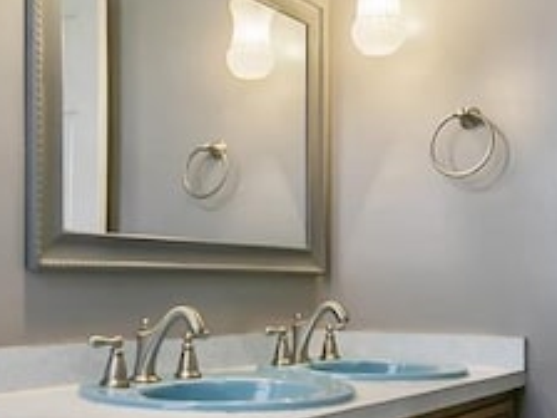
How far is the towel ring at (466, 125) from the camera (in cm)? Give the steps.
Endpoints: (428, 143), (506, 143)
True span ≈ 18.4 cm
Apparent span = 506 - 428 = 78 px
Focal length ≈ 790 px
Depth = focal length · true span / apparent span = 790 · 18.4 / 78 = 186.4 cm
